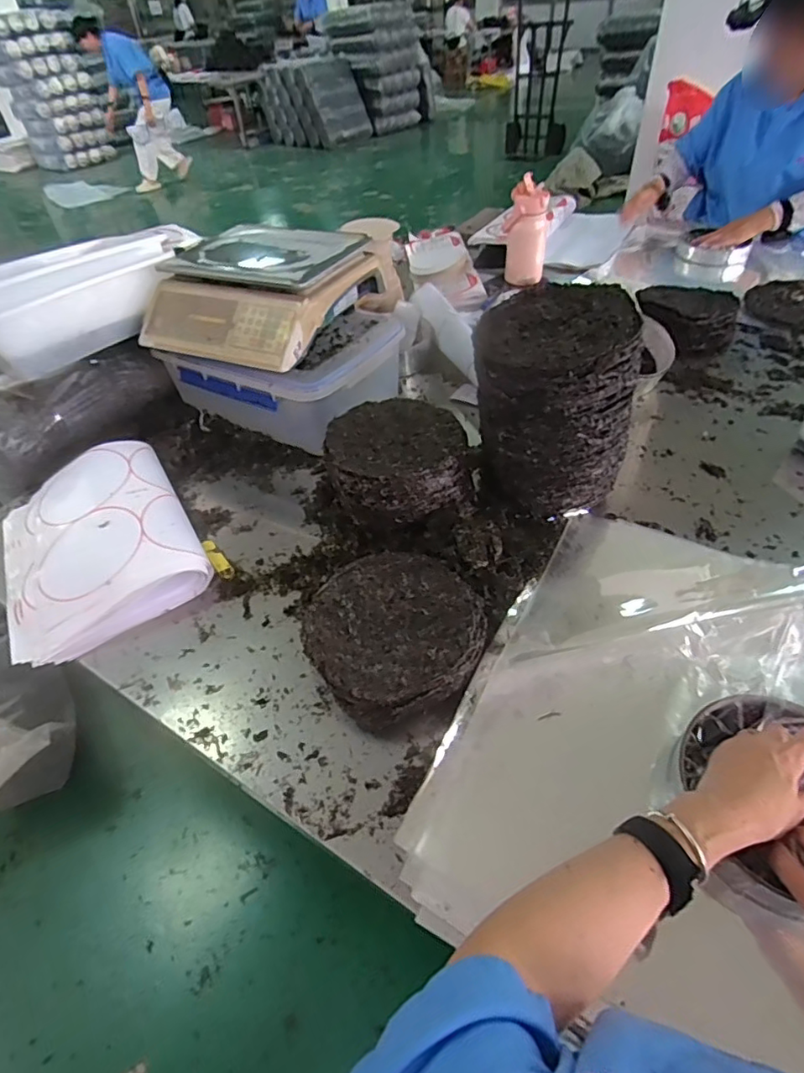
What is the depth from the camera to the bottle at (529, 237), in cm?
144.2
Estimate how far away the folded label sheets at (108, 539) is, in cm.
82.0
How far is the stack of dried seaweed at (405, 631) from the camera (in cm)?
67.0
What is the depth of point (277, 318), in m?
0.914
